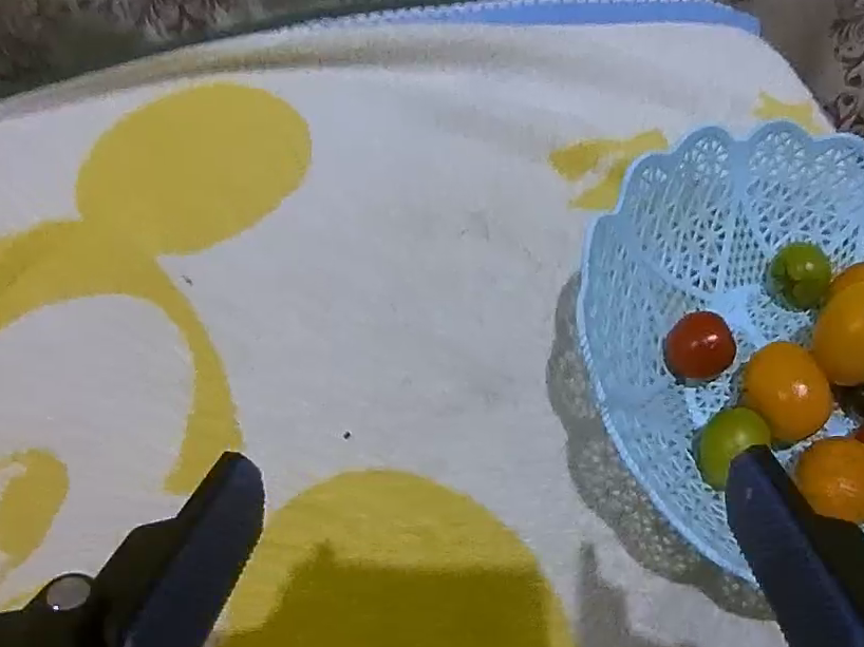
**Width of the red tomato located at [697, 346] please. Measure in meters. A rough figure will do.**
0.03

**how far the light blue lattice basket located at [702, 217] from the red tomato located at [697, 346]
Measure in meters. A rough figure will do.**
0.07

